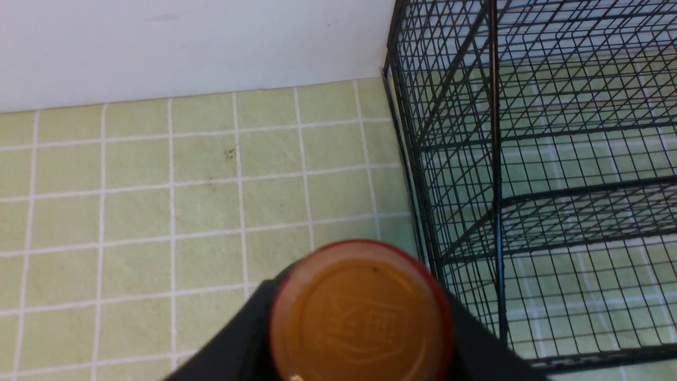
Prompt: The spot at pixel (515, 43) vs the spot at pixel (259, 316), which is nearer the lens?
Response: The spot at pixel (259, 316)

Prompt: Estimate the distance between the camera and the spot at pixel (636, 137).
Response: 0.381 m

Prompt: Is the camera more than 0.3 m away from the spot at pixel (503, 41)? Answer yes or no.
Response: Yes

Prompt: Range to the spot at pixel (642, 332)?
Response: 0.327 m

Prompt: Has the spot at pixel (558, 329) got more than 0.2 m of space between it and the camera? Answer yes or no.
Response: Yes

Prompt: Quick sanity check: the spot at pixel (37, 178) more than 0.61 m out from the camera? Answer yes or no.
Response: No

